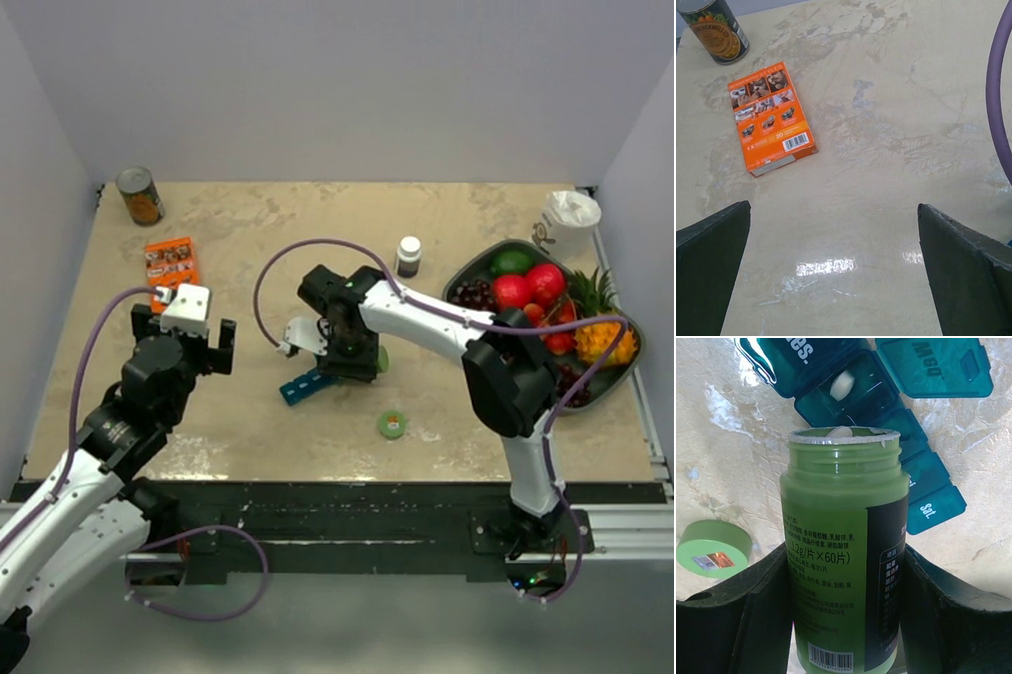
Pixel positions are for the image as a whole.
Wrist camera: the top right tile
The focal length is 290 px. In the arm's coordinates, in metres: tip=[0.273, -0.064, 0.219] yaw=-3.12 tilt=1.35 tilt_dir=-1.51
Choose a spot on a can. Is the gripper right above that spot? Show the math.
Can: at (711, 23)
Spot straight below the gripper: (872, 269)
Error right in the image: about -0.229 m
Error up in the image: about 0.361 m
Image right, in the arm's axes = (cos(yaw), sin(yaw)) = (cos(-3.12), sin(-3.12)) = (-1.000, -0.022)
Image up, in the arm's axes = (-sin(yaw), cos(yaw)) = (0.022, -1.000)
Move = error right * image right + error up * image up = -0.229 * (-1.000, -0.022) + 0.361 * (0.022, -1.000) = (0.237, -0.356) m
Target = tip + move = (0.273, -0.064) + (0.237, -0.356) = (0.510, -0.420) m
Length of the move = sqrt(0.237^2 + (-0.356)^2) = 0.428 m
Lined up (within 0.02 m)? 0.428 >= 0.02, so no
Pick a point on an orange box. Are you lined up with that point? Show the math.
Orange box: at (769, 119)
Spot straight below the gripper: (872, 269)
Error right in the image: about -0.138 m
Error up in the image: about 0.206 m
Image right, in the arm's axes = (cos(yaw), sin(yaw)) = (cos(-3.12), sin(-3.12)) = (-1.000, -0.022)
Image up, in the arm's axes = (-sin(yaw), cos(yaw)) = (0.022, -1.000)
Move = error right * image right + error up * image up = -0.138 * (-1.000, -0.022) + 0.206 * (0.022, -1.000) = (0.143, -0.203) m
Target = tip + move = (0.273, -0.064) + (0.143, -0.203) = (0.416, -0.267) m
Length of the move = sqrt(0.143^2 + (-0.203)^2) = 0.248 m
Lined up (within 0.02 m)? 0.248 >= 0.02, so no
